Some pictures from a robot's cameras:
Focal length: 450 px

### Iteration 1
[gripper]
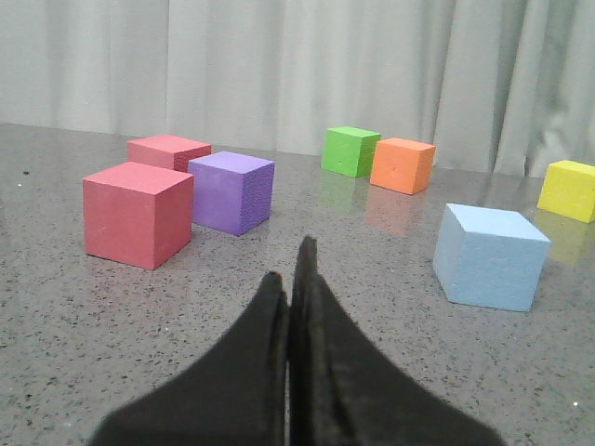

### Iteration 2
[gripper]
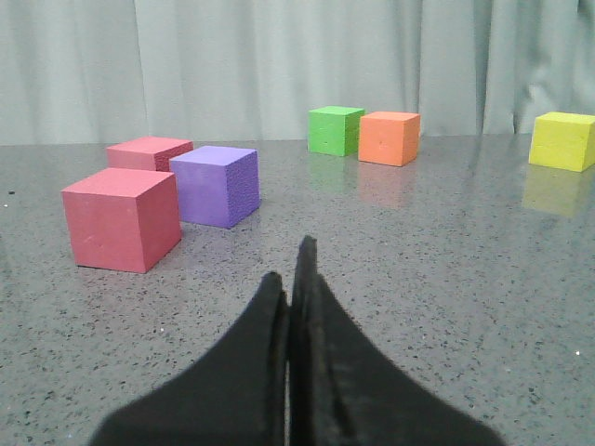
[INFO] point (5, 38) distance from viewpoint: 706 millimetres.
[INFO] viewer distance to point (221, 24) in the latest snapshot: 704 millimetres.
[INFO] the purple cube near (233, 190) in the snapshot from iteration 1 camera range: 406 millimetres.
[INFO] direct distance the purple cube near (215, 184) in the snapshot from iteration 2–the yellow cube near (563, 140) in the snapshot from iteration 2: 429 millimetres.
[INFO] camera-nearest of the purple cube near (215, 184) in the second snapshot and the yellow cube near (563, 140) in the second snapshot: The purple cube.
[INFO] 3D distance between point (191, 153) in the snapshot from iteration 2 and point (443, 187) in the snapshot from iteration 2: 279 millimetres.
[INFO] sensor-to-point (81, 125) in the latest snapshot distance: 747 millimetres.
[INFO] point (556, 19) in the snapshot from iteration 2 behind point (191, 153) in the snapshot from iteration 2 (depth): 272 millimetres.
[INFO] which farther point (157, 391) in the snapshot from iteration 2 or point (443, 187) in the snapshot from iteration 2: Point (443, 187) in the snapshot from iteration 2.
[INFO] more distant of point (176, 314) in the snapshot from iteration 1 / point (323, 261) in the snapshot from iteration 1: Point (323, 261) in the snapshot from iteration 1.
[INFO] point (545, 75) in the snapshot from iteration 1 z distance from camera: 738 millimetres.
